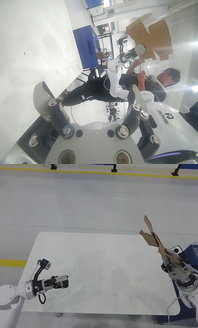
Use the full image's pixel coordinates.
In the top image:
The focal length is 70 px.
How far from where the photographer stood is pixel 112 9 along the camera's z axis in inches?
186.90

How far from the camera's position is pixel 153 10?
414.0 cm

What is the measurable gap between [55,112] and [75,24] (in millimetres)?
3225

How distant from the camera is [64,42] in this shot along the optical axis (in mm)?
489

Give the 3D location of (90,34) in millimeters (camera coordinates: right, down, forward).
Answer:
(-55, -466, 719)

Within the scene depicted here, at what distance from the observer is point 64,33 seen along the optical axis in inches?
19.52

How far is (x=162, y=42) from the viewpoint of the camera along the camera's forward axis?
1.003 feet

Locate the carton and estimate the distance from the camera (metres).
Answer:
(152, 39), 0.328 metres

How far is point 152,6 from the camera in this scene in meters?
4.03

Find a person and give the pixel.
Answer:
[139,87]

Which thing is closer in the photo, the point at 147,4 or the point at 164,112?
the point at 164,112

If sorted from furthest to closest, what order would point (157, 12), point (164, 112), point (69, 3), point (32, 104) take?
point (157, 12) > point (69, 3) > point (164, 112) > point (32, 104)

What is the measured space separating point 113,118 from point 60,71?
6440 mm

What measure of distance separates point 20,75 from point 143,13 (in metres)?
7.18

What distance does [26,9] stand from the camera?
24.0cm

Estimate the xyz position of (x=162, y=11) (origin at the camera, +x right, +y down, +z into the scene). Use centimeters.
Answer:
(398.0, -421.1, 381.6)

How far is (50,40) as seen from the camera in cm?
35.6

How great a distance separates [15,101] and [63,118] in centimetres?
22.8

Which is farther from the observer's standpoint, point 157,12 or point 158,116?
point 157,12
